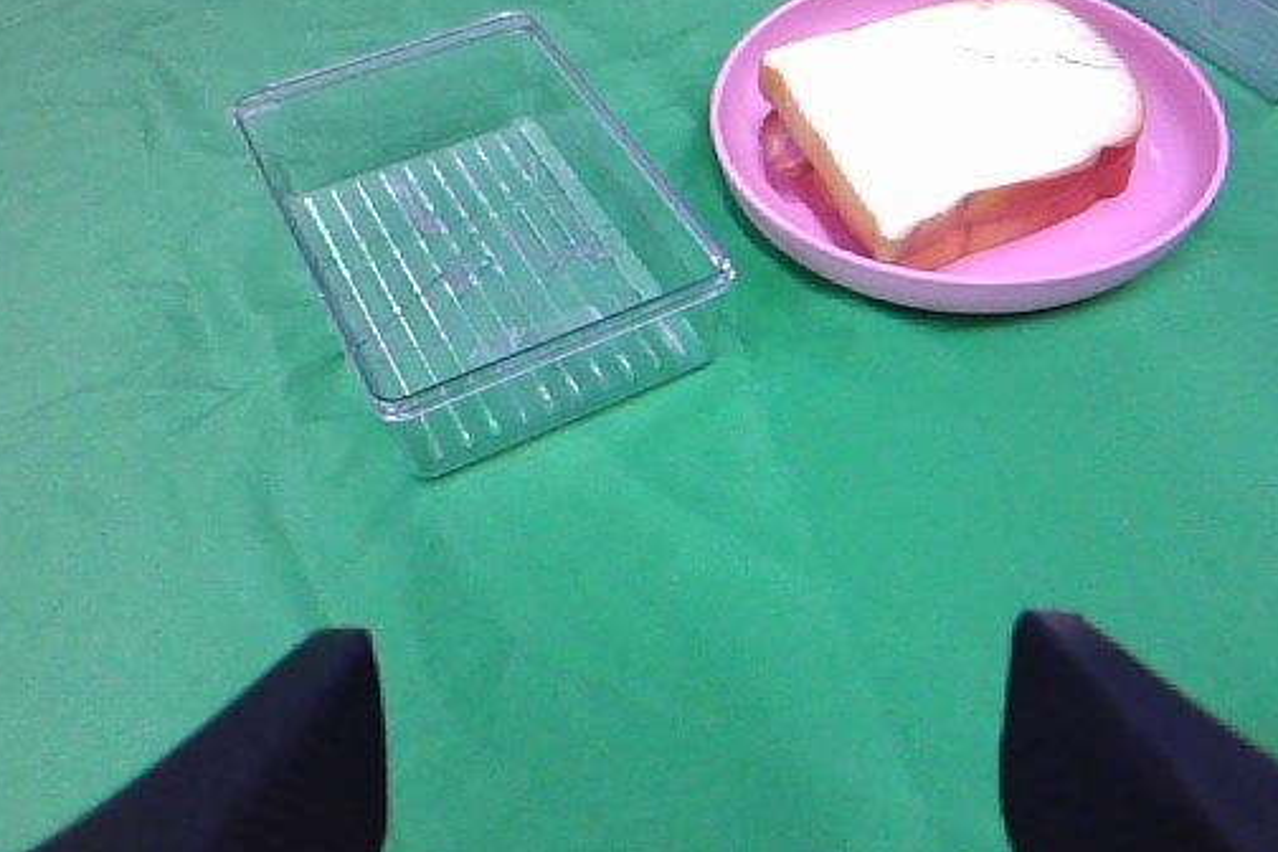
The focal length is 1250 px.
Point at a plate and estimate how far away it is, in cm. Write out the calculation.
Location: (1127, 232)
Opposite edges: (710, 124), (1229, 155)
Span in pixels = √((1229 − 710)² + (155 − 124)²) = 520 px
Real span ≈ 20.8 cm
Distance = focal length × real span ÷ span in pixels = 1250 × 20.8 ÷ 520 = 50.0 cm
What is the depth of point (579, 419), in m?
0.461
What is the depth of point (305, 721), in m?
0.098
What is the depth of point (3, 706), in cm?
39.2
